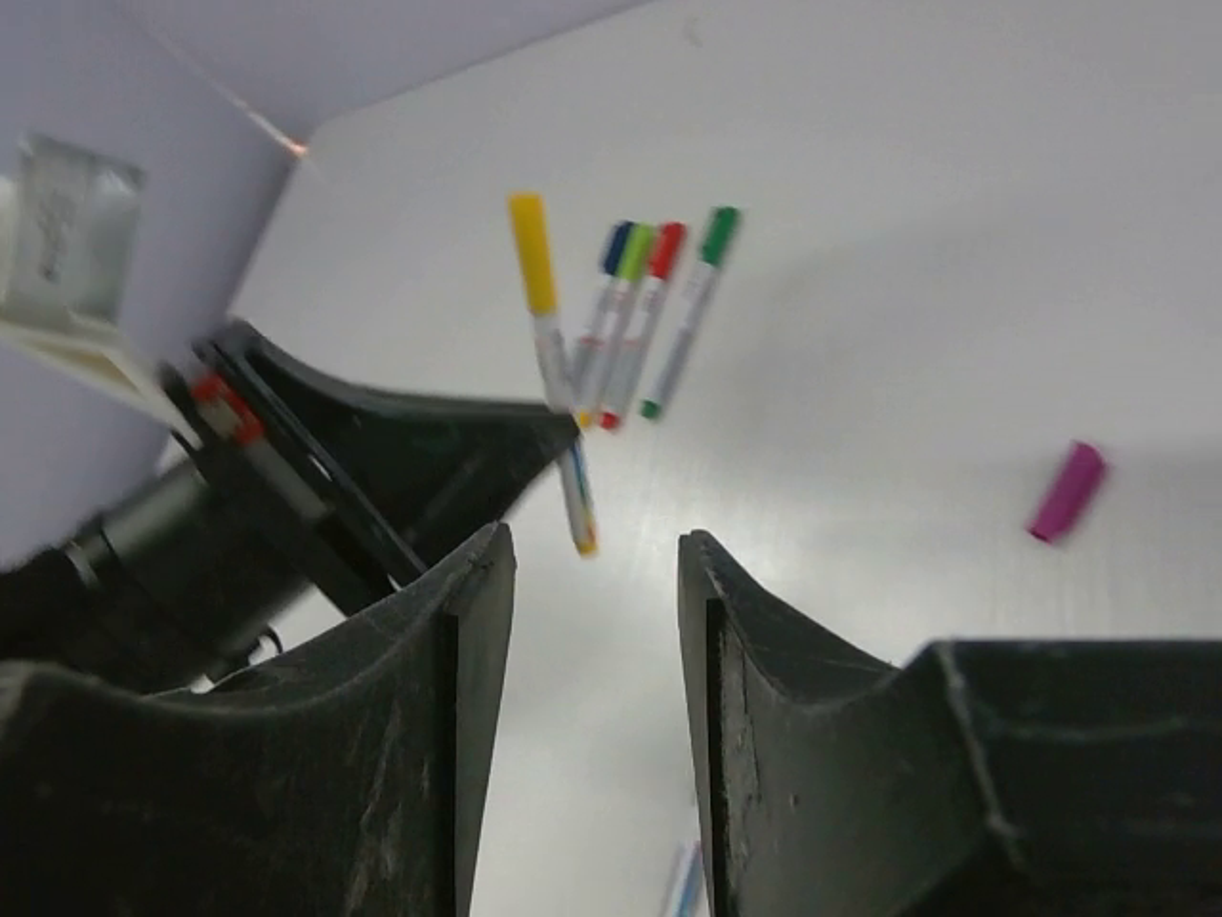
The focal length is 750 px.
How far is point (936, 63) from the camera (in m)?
0.426
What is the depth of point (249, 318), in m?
0.715
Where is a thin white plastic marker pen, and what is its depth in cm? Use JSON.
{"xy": [718, 234], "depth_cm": 44.9}
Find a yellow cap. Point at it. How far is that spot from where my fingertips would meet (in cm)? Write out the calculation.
Where the fingertips would meet: at (609, 538), depth ≈ 14.9 cm
Yellow cap: at (527, 218), depth ≈ 25.5 cm
Forward = object depth − fingertip depth = 25.5 − 14.9 = 10.6 cm
Right of the fingertips ≈ -3.0 cm
Down from the fingertips ≈ -9.6 cm
Distance = √(forward² + right² + down²) = √(10.6² + (-3.0)² + (-9.6)²) = 14.6 cm
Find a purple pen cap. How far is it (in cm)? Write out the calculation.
Pixel: (1083, 469)
Edge pixels: (1044, 542), (1095, 448)
Apparent size = √((1095 − 1044)² + (542 − 448)²) = 107 px
Real size ≈ 4.3 cm
Depth = focal length × real size / apparent size = 750 × 4.3 / 107 = 30.1 cm
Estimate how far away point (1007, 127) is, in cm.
38.6
